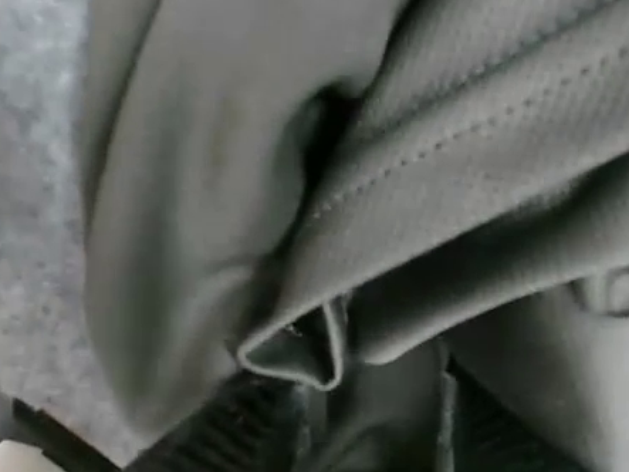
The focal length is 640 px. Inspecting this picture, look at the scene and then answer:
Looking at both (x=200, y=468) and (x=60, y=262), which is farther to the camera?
(x=60, y=262)

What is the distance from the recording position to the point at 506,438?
3.60 inches

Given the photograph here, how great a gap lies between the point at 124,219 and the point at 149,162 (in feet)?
0.040

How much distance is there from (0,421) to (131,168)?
0.303 ft

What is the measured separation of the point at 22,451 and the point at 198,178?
0.106 metres

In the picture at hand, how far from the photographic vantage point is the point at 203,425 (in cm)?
10.0

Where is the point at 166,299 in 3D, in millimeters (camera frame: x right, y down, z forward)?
(-26, 11, 115)

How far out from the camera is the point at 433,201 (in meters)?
0.084

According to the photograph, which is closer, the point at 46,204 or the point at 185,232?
the point at 185,232

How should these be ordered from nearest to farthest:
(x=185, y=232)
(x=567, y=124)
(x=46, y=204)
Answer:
(x=567, y=124)
(x=185, y=232)
(x=46, y=204)

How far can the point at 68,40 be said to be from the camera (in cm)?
11.4

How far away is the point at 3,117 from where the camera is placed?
0.124 meters

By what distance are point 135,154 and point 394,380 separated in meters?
0.058

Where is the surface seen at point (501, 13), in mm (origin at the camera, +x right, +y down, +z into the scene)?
(24, -28, 80)

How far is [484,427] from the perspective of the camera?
0.309 ft

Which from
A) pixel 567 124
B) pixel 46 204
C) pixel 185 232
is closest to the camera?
pixel 567 124

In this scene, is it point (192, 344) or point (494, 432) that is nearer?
point (494, 432)

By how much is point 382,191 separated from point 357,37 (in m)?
0.021

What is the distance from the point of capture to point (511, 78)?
0.079m

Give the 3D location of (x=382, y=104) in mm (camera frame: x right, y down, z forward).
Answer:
(9, -18, 89)

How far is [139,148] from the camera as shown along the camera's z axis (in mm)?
107

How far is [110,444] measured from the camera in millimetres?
165

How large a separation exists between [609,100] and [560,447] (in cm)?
4.8
